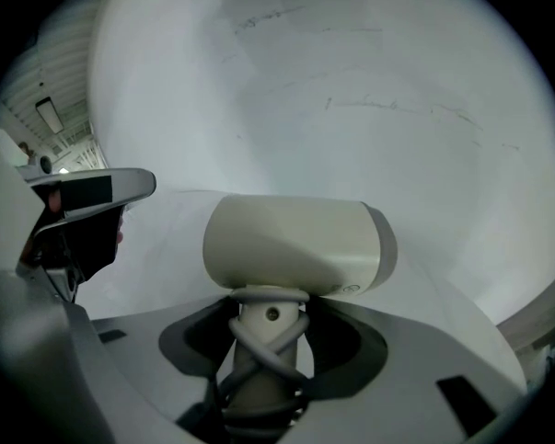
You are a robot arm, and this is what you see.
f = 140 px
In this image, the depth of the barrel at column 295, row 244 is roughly 62 mm.
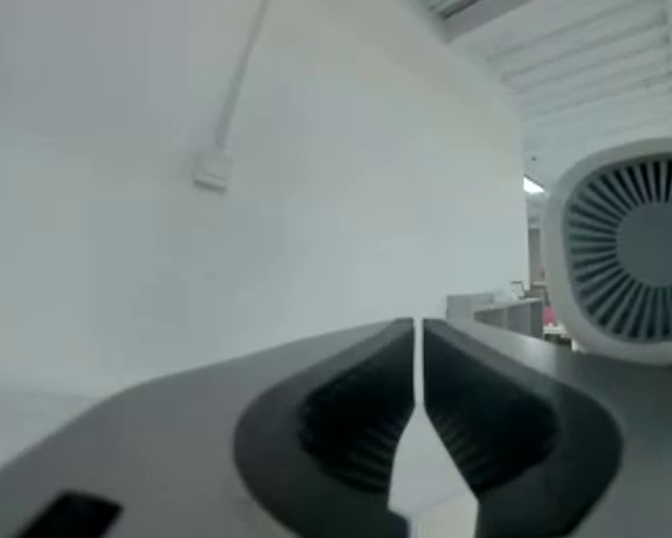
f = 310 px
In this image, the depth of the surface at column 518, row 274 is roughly 1792 mm.
